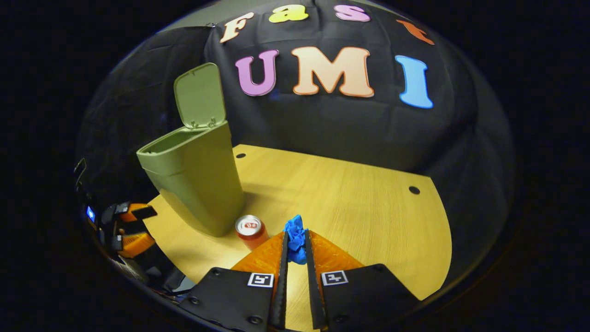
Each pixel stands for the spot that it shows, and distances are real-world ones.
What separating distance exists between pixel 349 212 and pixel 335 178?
18.6cm

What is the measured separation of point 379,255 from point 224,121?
1.701 ft

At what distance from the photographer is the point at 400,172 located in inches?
23.14

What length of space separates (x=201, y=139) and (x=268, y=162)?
469 millimetres

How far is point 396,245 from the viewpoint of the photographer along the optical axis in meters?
0.298

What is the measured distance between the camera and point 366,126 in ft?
1.845

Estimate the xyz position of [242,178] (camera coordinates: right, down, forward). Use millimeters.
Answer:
(-203, -9, 586)

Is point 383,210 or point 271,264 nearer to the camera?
point 271,264

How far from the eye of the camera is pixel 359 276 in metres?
0.061

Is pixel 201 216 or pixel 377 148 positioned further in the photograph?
pixel 377 148

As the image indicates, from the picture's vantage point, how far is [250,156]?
0.760m

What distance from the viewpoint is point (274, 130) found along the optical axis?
768 millimetres

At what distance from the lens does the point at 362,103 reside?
1.669 feet

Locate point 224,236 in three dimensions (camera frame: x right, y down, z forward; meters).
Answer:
(-0.186, 0.171, 0.355)

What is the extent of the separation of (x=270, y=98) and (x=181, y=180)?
2.124 ft

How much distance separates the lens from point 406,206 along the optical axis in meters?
0.411

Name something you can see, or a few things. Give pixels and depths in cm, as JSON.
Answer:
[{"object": "blue crumpled paper", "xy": [295, 237], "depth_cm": 13.5}, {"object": "can", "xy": [249, 228], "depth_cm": 26.3}, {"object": "bin", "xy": [193, 180], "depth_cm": 23.2}]

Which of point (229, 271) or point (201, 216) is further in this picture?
point (201, 216)
